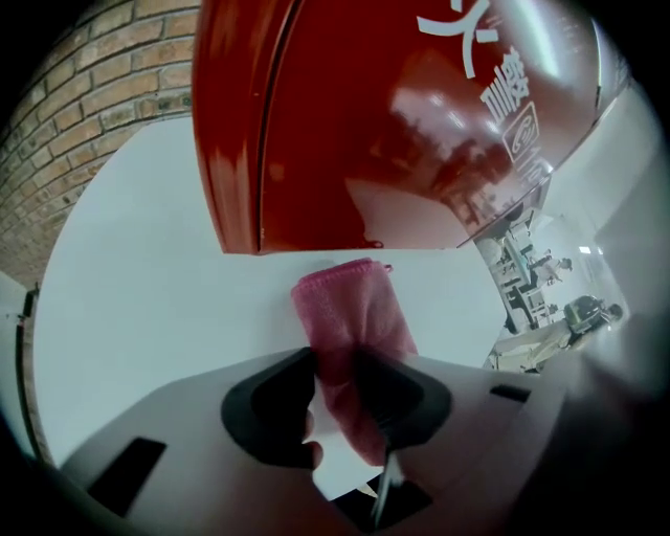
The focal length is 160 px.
Q1. How far is the surface at (218, 273) to the surface at (325, 172) in cm?
A1. Measured in 3D, the distance from the surface at (218, 273) to the surface at (325, 172) is 11.4 centimetres.

Q2. how far apart the surface at (235, 320) and the surface at (434, 207)
Give it in cm.
A2. The 3D distance between the surface at (235, 320) and the surface at (434, 207) comes to 18.4 centimetres.

Q3. Work out how far the surface at (235, 320) is from the camera's viewpoint. Give it in cm.
A3. From the lens, the surface at (235, 320) is about 10.7 centimetres away.

Q4. In this image, is the surface at (218, 273) over 4.7 centimetres away from the camera?
A4. yes

Q5. What's the as-the-crow-flies distance from the surface at (428, 175) to the surface at (366, 164) in cm?
A5. The surface at (366, 164) lies at a distance from the surface at (428, 175) of about 4.5 centimetres.

Q6. For this image, determine the depth of the surface at (428, 175). Give it in cm.
A6. The camera sees the surface at (428, 175) at a depth of 8.0 centimetres.

